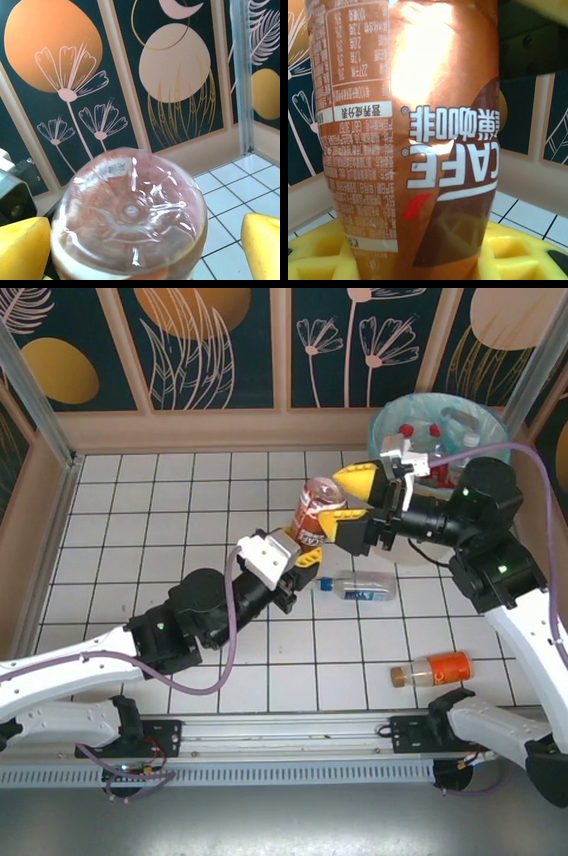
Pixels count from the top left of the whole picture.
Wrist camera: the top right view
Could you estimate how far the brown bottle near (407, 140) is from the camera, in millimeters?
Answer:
57mm
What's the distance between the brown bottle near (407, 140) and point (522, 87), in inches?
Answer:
25.5in
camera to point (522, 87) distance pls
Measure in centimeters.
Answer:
63.5cm
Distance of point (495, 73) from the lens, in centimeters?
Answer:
6.9cm
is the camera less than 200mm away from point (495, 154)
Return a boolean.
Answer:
true
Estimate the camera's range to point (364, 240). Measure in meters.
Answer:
0.060m
